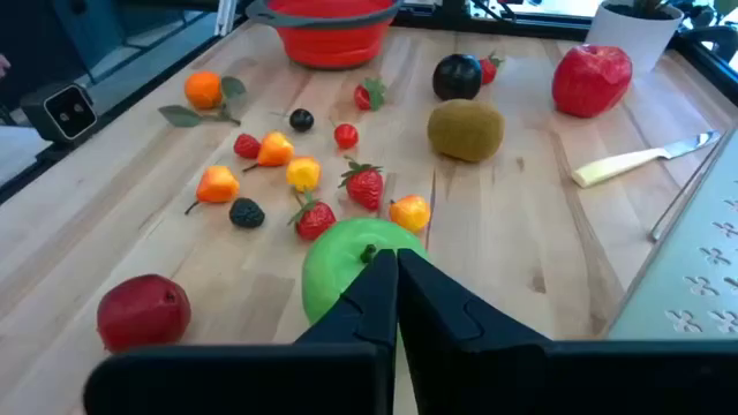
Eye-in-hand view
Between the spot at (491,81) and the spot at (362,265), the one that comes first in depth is the spot at (362,265).
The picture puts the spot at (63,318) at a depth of 24.4 cm.
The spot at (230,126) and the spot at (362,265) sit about 28.7 cm from each other.
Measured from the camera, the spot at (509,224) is 31.1 cm away.
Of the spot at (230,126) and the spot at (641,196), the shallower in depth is the spot at (641,196).
